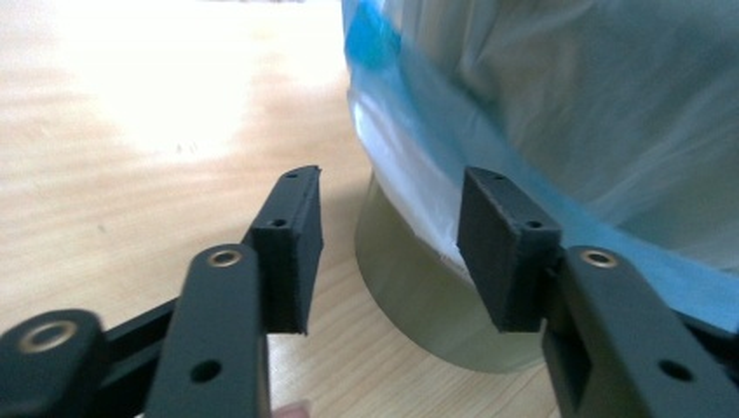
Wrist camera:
Question: The bin at (427, 305) vs the point at (190, 169): is the first one farther from the camera?
Answer: no

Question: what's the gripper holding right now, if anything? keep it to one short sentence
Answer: it doesn't seem to be holding anything yet, as its fingers are apart near the edge of the bin.

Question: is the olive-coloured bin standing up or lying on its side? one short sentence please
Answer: it's standing upright.

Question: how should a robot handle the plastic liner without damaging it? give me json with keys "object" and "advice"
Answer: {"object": "plastic liner", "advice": "pinch it gently by the blue band at the edge and lift slowly so the thin plastic doesn't tear"}

